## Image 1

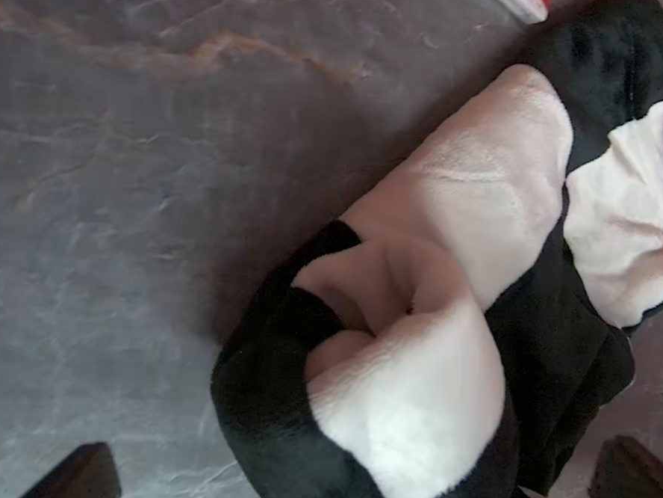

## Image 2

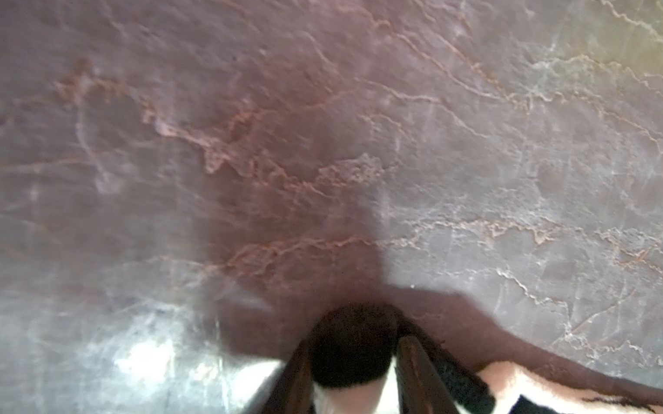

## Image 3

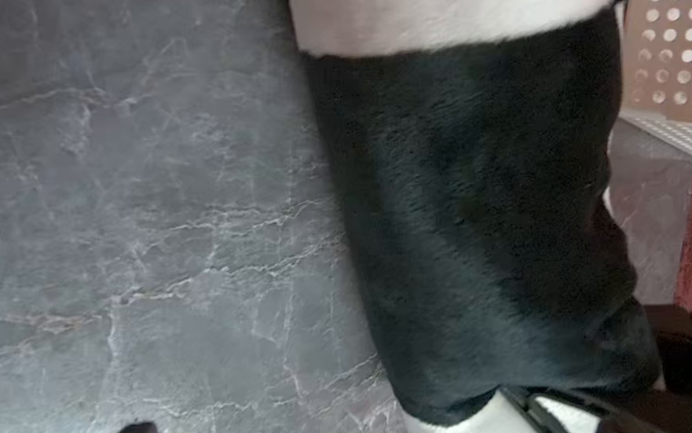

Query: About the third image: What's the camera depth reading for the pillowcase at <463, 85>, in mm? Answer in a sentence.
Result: That's 158 mm.
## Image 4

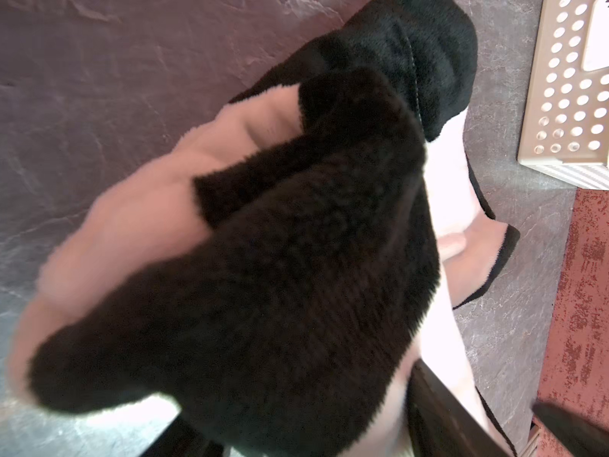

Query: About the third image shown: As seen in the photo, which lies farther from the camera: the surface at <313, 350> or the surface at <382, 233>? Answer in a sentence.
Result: I think the surface at <313, 350>.
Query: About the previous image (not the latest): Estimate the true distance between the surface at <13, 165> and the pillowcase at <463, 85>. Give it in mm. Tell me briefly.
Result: 130 mm or so.
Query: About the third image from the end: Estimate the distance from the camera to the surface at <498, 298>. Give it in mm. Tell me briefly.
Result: 118 mm.
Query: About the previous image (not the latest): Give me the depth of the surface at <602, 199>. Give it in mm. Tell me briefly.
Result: 190 mm or so.
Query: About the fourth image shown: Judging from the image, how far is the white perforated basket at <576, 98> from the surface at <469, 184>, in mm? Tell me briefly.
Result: Around 172 mm.
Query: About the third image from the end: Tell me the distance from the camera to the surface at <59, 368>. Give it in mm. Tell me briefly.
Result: Depth: 89 mm.
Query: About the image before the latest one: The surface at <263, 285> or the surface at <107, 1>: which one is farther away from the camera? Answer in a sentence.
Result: The surface at <263, 285> is further.
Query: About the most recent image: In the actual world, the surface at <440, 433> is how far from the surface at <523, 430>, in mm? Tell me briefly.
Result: Best guess: 667 mm.
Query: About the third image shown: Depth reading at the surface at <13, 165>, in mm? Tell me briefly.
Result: 151 mm from the camera.
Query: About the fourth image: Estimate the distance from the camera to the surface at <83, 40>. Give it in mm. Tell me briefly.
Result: Roughly 102 mm from the viewpoint.
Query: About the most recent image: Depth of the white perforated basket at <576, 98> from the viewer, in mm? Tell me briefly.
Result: 250 mm from the camera.
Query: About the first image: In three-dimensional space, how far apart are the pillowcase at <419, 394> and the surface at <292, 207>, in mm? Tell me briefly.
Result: About 101 mm, straight-line.
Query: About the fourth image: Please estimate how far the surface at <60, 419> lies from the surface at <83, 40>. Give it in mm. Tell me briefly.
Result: Best guess: 143 mm.
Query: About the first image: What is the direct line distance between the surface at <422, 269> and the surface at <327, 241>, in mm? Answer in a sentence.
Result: My estimate is 53 mm.
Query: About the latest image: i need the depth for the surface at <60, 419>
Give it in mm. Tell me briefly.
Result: Estimated at 115 mm.
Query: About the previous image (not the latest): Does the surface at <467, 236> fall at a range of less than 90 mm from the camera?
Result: No
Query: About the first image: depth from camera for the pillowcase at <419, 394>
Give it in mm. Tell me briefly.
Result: Roughly 176 mm from the viewpoint.
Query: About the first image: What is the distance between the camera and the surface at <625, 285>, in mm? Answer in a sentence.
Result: I'd say 349 mm.
